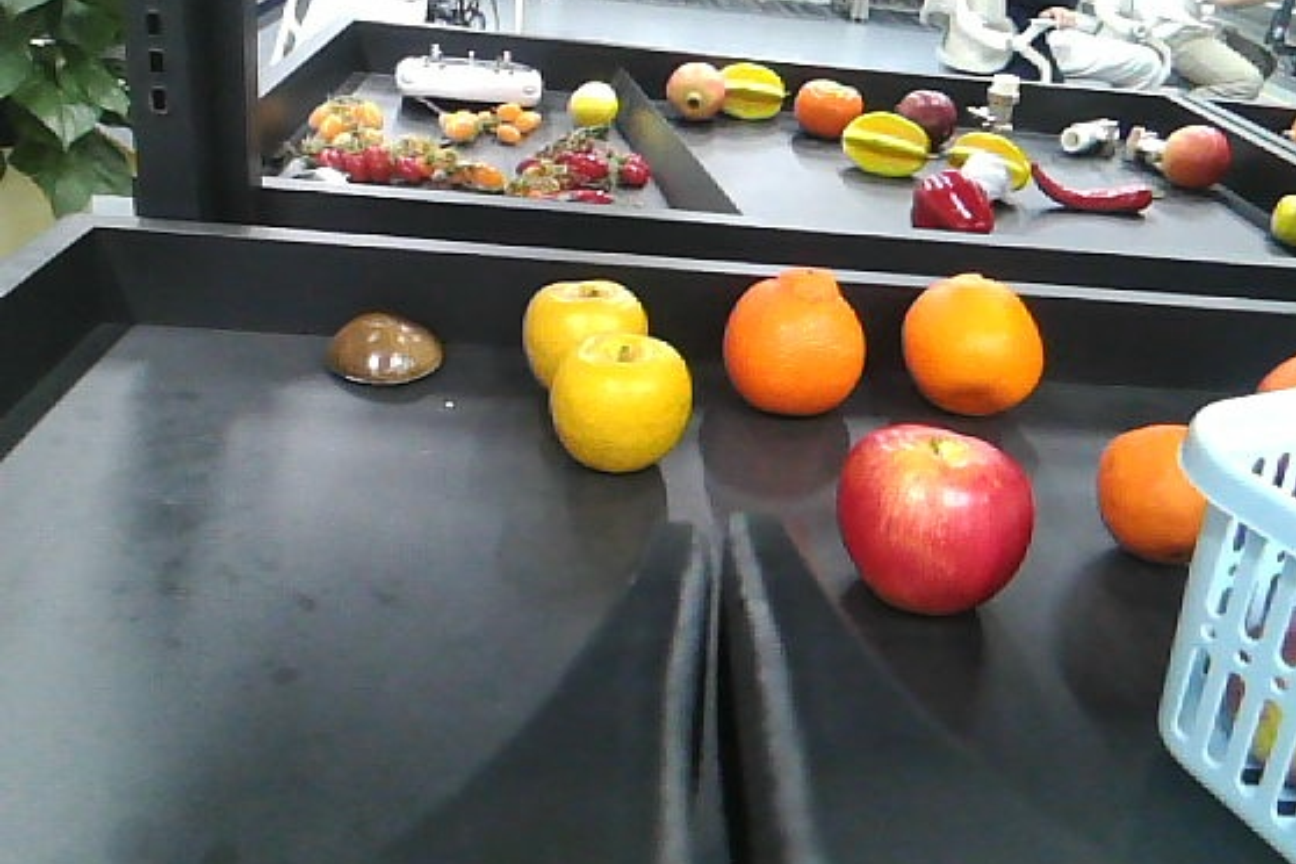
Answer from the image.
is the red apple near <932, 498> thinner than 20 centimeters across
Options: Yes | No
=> Yes
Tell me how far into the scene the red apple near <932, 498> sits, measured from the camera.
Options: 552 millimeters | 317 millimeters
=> 552 millimeters
